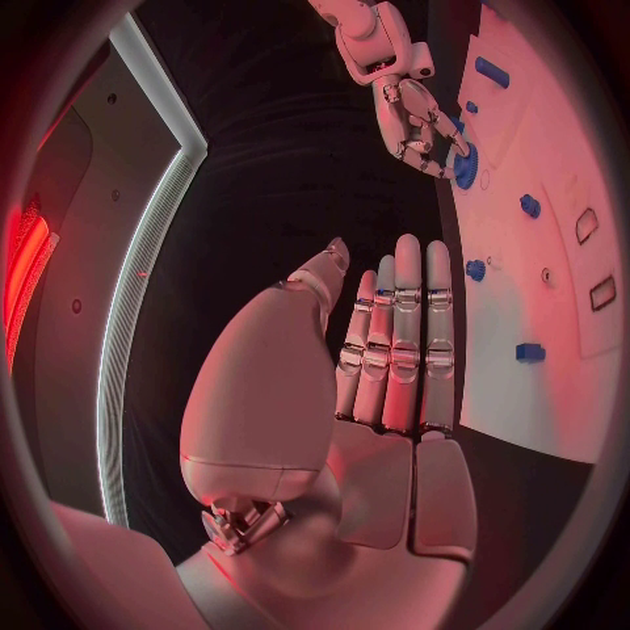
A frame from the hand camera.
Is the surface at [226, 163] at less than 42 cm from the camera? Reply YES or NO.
NO
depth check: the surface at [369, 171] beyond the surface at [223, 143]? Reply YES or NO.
NO
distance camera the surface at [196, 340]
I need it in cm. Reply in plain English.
79.9 cm.
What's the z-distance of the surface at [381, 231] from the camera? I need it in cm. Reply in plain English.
The surface at [381, 231] sits about 71.8 cm away.
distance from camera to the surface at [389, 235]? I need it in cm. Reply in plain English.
That's 70.9 cm.
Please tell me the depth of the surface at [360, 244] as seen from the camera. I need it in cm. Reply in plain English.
I'd estimate 72.2 cm.
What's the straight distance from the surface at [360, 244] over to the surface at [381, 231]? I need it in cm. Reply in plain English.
Just about 10.8 cm.
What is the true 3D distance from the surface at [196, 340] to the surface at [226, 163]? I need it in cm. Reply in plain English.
Approximately 102.7 cm.
